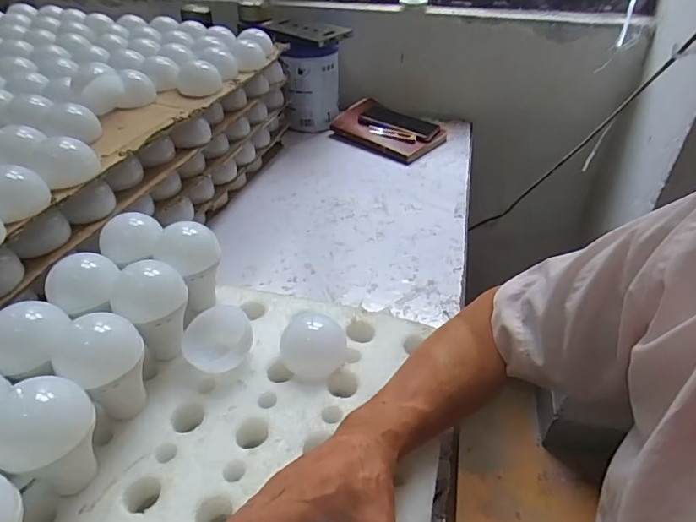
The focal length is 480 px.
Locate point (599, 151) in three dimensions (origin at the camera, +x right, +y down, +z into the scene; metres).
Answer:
(0.535, -0.233, 1.030)

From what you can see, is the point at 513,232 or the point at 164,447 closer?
the point at 164,447

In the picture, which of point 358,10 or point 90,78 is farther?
point 358,10

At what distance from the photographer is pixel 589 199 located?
3.745ft

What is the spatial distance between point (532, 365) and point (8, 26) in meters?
1.064

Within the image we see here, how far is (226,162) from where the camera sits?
2.589ft

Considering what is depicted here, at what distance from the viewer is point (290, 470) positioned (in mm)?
330

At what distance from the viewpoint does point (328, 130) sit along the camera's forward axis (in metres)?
1.057

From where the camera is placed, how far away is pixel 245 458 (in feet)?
1.321

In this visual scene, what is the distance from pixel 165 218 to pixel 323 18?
619mm

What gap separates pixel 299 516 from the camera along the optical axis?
285mm

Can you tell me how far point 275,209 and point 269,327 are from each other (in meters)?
0.349

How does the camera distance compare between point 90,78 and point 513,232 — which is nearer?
point 90,78

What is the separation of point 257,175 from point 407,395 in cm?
62.2

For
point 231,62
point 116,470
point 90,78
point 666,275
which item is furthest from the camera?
point 231,62

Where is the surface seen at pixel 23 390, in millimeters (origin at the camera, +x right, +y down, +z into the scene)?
(-235, 94, 350)

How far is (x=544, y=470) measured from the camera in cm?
123.4

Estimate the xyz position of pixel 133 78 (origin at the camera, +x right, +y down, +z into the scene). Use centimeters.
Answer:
(-30.6, -26.1, 69.1)

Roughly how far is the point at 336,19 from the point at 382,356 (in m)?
0.799

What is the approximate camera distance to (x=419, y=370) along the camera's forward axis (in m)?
0.416

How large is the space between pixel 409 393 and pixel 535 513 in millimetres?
986

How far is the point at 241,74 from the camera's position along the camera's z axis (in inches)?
31.59

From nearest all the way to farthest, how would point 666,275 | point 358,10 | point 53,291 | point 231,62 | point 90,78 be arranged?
point 666,275 < point 53,291 < point 90,78 < point 231,62 < point 358,10
